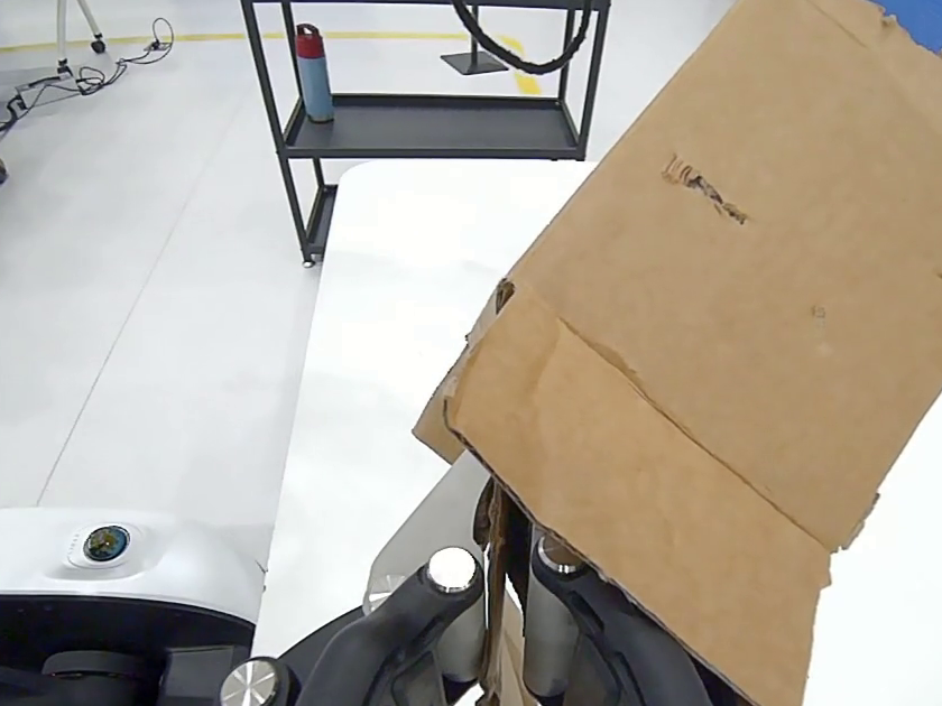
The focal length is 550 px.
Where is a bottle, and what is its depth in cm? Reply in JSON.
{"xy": [305, 39], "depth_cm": 119.2}
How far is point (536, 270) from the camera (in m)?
0.085
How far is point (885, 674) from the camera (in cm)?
29.0
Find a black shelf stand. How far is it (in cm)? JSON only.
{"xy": [370, 126], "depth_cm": 128.0}
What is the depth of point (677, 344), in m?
0.083
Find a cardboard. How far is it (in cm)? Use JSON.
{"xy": [704, 368], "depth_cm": 8.3}
